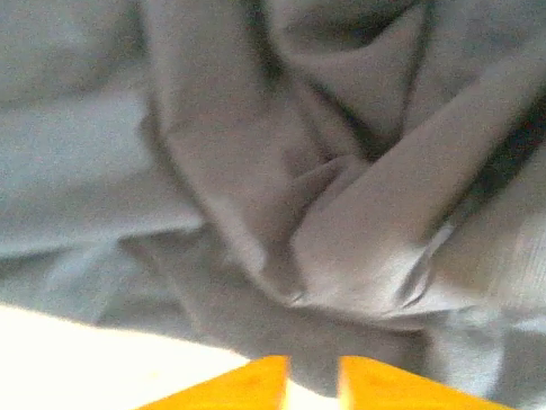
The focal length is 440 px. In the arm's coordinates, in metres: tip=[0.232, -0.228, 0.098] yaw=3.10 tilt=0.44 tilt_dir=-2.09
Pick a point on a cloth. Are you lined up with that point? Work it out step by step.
Cloth: pixel (325, 119)
Where the gripper would land: (272, 295)
Gap right in the picture ~ 0.016 m
Gap up in the picture ~ 0.062 m
Picture right, in the arm's axes = (cos(yaw), sin(yaw)) = (cos(3.10), sin(3.10)) = (-0.999, 0.042)
Picture up, in the arm's axes = (-sin(yaw), cos(yaw)) = (-0.042, -0.999)
Move = gap right * picture right + gap up * picture up = 0.016 * (-0.999, 0.042) + 0.062 * (-0.042, -0.999) = (-0.019, -0.061) m
New position = tip + move = (0.232, -0.228) + (-0.019, -0.061) = (0.213, -0.289) m
Distance to move = sqrt((-0.019)**2 + (-0.061)**2) = 0.064 m
Lined up (within 0.02 m)? 0.064 >= 0.02, so no
